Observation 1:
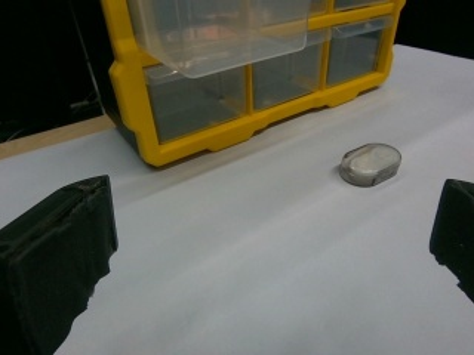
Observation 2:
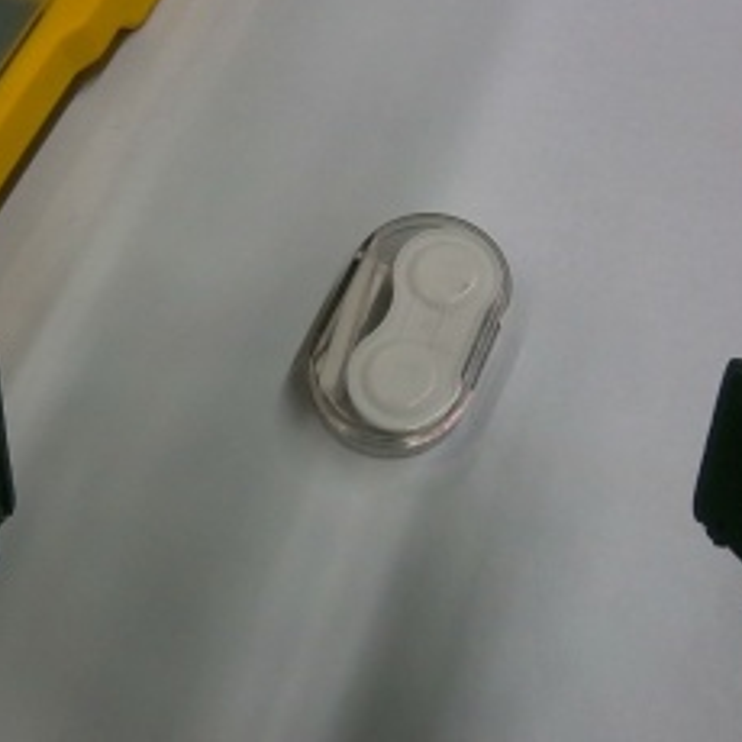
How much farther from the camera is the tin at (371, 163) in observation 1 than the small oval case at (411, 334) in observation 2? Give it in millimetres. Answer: 137
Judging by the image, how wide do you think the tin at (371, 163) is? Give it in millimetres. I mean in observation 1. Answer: 59
